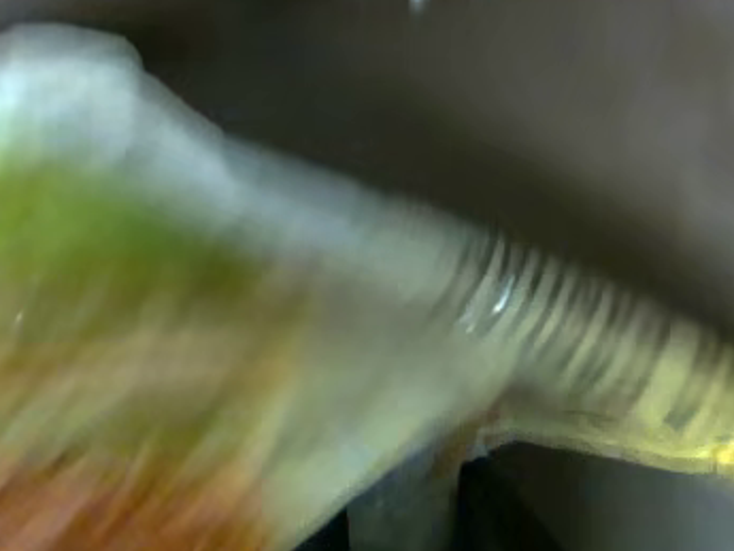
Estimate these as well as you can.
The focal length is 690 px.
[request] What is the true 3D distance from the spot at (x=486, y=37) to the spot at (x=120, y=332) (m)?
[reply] Just about 0.073 metres.
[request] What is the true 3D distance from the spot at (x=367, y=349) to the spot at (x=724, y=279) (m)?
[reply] Just about 0.053 metres.
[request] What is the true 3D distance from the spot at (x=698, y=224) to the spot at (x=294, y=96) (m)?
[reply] Just about 0.064 metres.
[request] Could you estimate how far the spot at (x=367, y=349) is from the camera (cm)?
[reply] 10.4 centimetres, roughly.
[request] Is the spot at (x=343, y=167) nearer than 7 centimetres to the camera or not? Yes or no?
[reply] No
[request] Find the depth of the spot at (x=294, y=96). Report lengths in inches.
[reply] About 4.3 inches from the camera.
